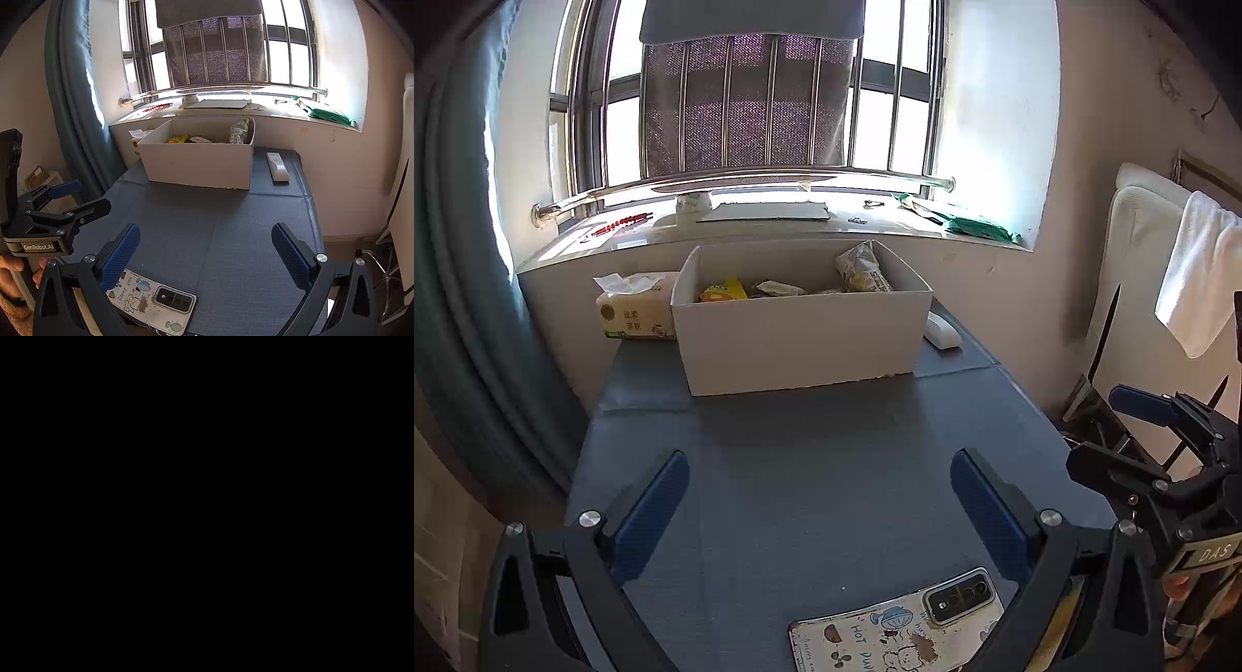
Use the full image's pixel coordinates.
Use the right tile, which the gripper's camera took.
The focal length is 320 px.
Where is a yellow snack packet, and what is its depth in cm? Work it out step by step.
Position in the image: (724, 290)
Opposite edges: (703, 290), (744, 288)
Apparent span = √((744 - 703)² + (290 - 288)²) = 41 px
Actual span ≈ 5.9 cm
Distance from the camera = focal length · actual span / apparent span = 320 · 5.9 / 41 = 46.0 cm
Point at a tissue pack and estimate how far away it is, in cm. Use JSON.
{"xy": [634, 307], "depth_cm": 40.1}
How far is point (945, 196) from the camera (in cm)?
96.5
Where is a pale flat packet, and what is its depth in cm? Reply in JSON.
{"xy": [779, 288], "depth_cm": 44.2}
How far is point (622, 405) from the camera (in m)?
0.326
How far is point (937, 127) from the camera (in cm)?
85.8
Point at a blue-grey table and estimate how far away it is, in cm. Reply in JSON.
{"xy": [828, 466], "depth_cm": 29.2}
